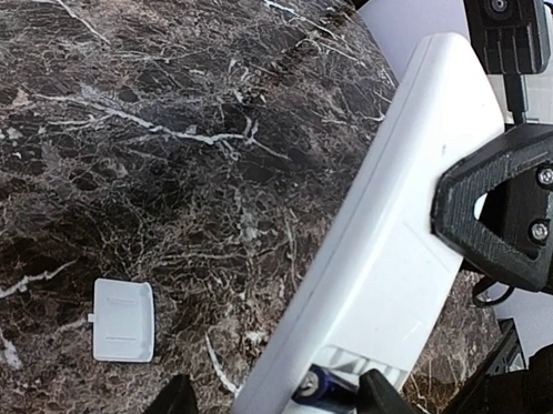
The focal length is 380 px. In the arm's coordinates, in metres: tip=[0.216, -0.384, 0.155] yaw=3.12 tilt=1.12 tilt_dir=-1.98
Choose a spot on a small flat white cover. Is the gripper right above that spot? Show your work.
Small flat white cover: pixel (122, 320)
Spot straight below the gripper: (277, 390)
Gap right in the picture ≈ -0.006 m
Gap up in the picture ≈ 0.041 m
Picture right, in the arm's axes = (cos(yaw), sin(yaw)) = (cos(3.12), sin(3.12)) = (-1.000, 0.022)
Picture up, in the arm's axes = (-sin(yaw), cos(yaw)) = (-0.022, -1.000)
Move = gap right · picture right + gap up · picture up = -0.006 · (-1.000, 0.022) + 0.041 · (-0.022, -1.000) = (0.005, -0.041) m
New position = tip + move = (0.216, -0.384) + (0.005, -0.041) = (0.221, -0.425) m
Distance to move = √(0.005² + (-0.041)²) = 0.041 m
Lined up (within 0.02 m)? 0.041 ≥ 0.02, so no
